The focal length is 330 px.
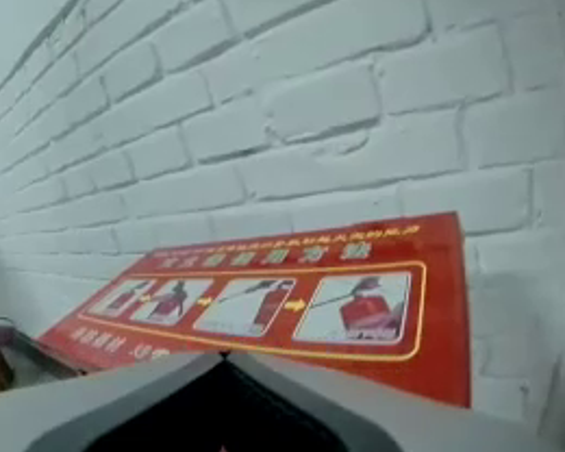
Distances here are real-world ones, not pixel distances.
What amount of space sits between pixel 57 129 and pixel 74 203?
0.151m

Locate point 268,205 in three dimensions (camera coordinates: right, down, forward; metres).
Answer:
(-0.016, -0.024, 0.385)

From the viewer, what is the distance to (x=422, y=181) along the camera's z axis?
304mm

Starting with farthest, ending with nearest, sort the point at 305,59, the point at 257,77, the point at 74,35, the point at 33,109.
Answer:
the point at 33,109 → the point at 74,35 → the point at 257,77 → the point at 305,59

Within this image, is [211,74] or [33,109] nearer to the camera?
[211,74]

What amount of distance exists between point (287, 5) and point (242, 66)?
0.261ft

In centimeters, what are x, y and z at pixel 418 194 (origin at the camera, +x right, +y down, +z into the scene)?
(13.0, -2.8, 31.1)

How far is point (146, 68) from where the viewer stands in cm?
37.0

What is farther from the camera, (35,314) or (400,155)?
(35,314)

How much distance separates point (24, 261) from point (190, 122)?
2.796 ft

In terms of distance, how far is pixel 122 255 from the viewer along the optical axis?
0.561 metres

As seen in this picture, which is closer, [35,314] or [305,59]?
[305,59]

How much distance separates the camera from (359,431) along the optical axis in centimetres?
6.9

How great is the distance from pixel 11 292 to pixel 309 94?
1.365m

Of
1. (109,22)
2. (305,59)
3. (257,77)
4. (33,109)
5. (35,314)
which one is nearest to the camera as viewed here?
(305,59)

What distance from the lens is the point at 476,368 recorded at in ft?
1.156

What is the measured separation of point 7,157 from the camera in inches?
25.19

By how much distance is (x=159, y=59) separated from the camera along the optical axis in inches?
14.22

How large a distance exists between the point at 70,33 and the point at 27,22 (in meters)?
0.156

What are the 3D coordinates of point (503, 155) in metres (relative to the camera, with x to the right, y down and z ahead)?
(0.194, -0.057, 0.264)

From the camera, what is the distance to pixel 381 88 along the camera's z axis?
282 mm

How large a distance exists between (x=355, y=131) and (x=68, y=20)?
0.470 m

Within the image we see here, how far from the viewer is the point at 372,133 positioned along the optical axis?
0.304 meters
